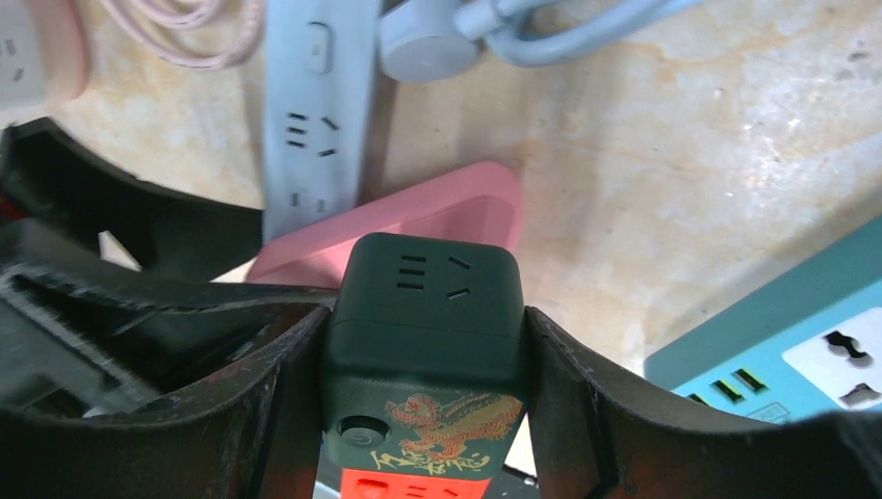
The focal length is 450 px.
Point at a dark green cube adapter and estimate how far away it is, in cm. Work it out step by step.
Pixel: (423, 361)
Opposite edges: (325, 347), (528, 366)
Size in the image = √((528 − 325)² + (366 − 347)²) = 204 px
Actual size ≈ 5.2 cm
Depth = focal length × actual size ÷ size in the image = 450 × 5.2 ÷ 204 = 11.5 cm
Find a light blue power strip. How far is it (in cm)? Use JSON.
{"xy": [779, 363], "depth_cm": 16.2}
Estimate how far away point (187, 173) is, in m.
0.286
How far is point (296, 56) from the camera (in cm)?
18.1
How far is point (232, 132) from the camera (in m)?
0.255
